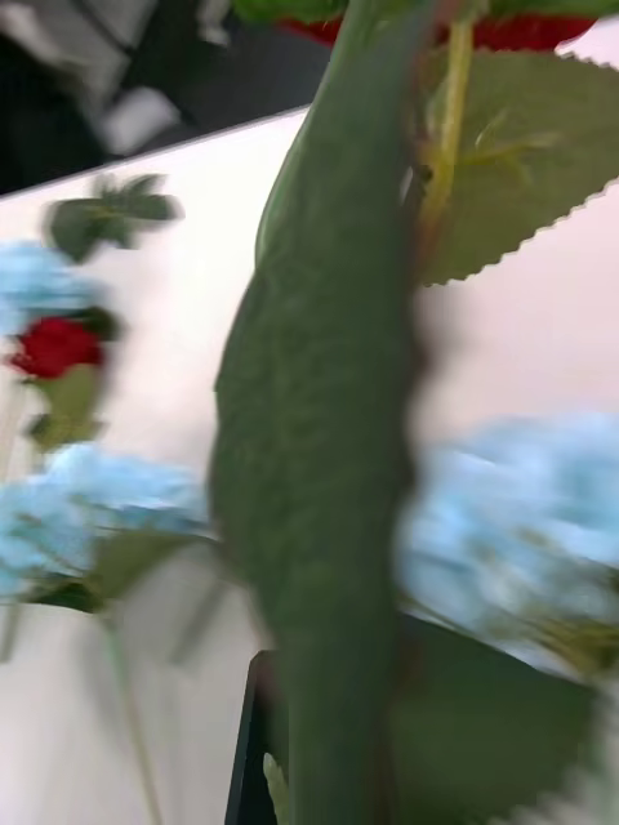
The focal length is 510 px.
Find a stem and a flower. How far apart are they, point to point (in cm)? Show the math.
Stem: pixel (119, 663), depth ≈ 36.5 cm
Flower: pixel (45, 348), depth ≈ 45.4 cm
Gap across the image ≈ 25.9 cm
Depth gap = 45.4 - 36.5 = 8.9 cm
Distance = √(gap across the image² + depth gap²) = √(25.9² + 8.9²) = 27.4 cm
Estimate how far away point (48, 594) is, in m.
0.321
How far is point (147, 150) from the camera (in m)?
2.227
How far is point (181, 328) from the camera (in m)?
0.447
